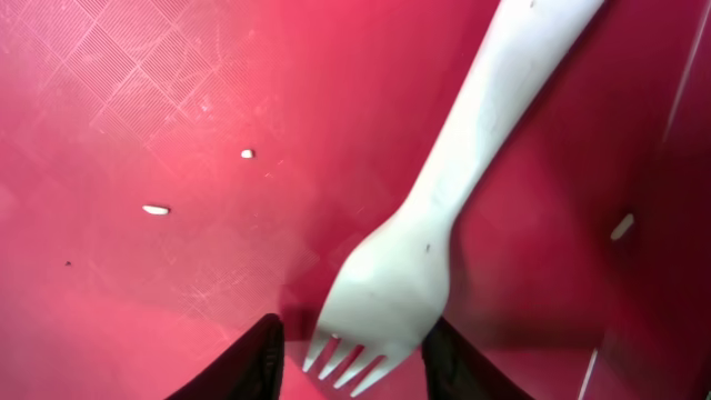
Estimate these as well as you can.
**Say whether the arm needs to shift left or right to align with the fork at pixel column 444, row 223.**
Right.

